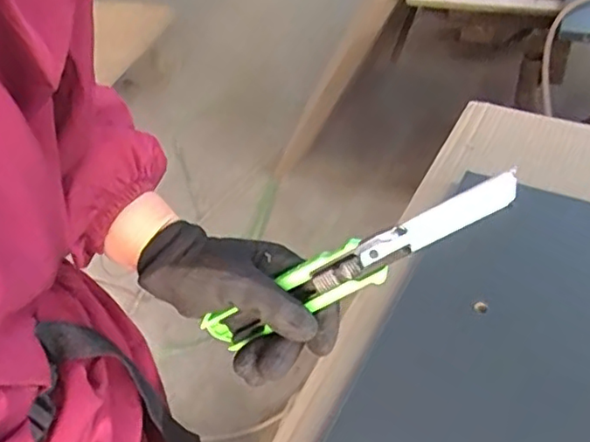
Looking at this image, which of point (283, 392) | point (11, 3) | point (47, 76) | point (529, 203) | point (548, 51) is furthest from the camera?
point (283, 392)

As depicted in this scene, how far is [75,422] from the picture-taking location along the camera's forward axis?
35.2cm

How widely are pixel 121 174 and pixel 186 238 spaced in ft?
0.194

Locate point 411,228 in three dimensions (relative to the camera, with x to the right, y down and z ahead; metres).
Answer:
(0.066, 0.004, 0.359)

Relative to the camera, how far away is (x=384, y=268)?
373mm

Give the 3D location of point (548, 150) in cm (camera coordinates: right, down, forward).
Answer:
(29.2, -8.1, 72.7)

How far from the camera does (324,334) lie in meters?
0.386

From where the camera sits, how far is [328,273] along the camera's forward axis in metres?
0.380

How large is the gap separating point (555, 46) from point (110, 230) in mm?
954

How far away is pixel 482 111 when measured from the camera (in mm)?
745

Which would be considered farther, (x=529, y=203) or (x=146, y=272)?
(x=529, y=203)

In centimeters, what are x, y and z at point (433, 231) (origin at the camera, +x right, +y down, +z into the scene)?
(7.9, 0.6, 35.6)

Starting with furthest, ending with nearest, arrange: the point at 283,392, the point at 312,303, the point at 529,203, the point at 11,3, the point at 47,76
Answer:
the point at 283,392 > the point at 529,203 > the point at 312,303 > the point at 47,76 > the point at 11,3

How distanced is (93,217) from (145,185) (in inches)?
1.64

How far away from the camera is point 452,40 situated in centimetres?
200.5

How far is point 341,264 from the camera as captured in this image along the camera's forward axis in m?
0.376

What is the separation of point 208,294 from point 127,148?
10.9 cm

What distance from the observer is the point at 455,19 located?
194.4 cm

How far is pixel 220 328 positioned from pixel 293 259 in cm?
7.1

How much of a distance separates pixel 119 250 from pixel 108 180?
50 mm

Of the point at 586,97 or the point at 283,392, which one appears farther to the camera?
the point at 283,392

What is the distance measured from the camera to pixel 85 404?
36.1 centimetres

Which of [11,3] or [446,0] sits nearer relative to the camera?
[11,3]
